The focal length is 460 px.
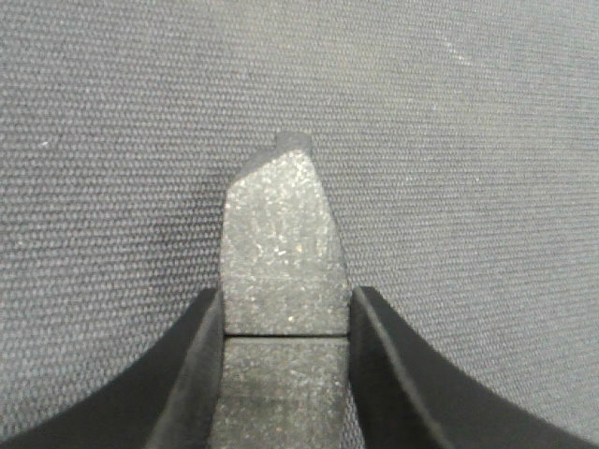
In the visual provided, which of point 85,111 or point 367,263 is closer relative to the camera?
point 85,111

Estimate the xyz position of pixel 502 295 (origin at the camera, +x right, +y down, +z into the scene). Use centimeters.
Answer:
(8.3, 3.6, 18.1)

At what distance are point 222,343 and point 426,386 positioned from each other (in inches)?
2.00

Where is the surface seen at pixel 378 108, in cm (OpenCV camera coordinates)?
(3.4, -3.7, 17.7)

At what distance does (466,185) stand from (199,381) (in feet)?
0.448

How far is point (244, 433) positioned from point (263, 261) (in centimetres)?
3.9

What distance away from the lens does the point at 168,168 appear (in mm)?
144

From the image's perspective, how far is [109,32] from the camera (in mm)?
146

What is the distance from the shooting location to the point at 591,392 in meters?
0.187

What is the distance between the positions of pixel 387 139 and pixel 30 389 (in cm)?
13.8

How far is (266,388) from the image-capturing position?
0.109 meters

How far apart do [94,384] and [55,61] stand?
0.094 m

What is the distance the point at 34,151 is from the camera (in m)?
0.131

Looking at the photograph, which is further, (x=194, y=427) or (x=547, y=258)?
(x=547, y=258)

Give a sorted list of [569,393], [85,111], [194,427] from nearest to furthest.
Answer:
[194,427]
[85,111]
[569,393]

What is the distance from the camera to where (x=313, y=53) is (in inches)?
6.72

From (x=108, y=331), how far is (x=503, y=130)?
0.170 meters

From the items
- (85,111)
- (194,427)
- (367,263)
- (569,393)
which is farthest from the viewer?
(569,393)

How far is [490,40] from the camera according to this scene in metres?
0.204

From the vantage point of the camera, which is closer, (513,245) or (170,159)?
(170,159)

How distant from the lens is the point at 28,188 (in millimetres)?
129

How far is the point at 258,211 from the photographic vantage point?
0.358ft

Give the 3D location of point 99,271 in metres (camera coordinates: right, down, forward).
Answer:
(-0.054, 0.019, 0.132)
